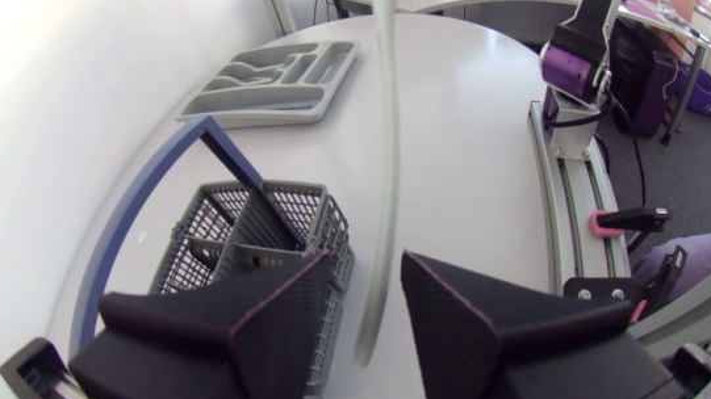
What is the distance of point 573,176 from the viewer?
27.5cm

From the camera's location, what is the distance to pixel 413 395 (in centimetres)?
22.7

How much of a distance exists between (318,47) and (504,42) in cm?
43.0

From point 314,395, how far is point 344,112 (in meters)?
0.43

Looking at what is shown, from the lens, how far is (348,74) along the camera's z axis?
583mm

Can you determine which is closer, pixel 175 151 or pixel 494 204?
pixel 175 151

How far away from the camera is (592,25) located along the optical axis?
0.670ft

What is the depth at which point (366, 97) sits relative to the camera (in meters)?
0.51

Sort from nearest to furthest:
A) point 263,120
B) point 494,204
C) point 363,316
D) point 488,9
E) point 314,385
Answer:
point 314,385 → point 363,316 → point 494,204 → point 263,120 → point 488,9

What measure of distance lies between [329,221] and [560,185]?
25.3 centimetres

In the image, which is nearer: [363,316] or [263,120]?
[363,316]

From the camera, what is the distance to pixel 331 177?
16.23 inches

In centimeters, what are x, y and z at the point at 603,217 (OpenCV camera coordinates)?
(24.7, 2.0, 22.1)

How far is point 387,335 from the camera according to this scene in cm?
27.0

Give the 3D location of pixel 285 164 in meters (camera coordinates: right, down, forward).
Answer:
(-0.108, -0.054, 0.452)

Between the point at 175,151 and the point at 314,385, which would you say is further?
the point at 314,385

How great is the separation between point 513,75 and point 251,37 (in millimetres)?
999

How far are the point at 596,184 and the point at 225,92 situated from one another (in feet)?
2.22

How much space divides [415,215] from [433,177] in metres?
0.06

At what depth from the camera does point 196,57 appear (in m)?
0.79

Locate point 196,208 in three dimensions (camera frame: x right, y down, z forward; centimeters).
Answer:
(-16.3, 1.0, 27.4)

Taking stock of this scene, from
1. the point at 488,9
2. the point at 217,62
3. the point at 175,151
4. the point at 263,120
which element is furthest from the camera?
the point at 488,9

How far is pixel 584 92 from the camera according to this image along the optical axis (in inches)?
9.17
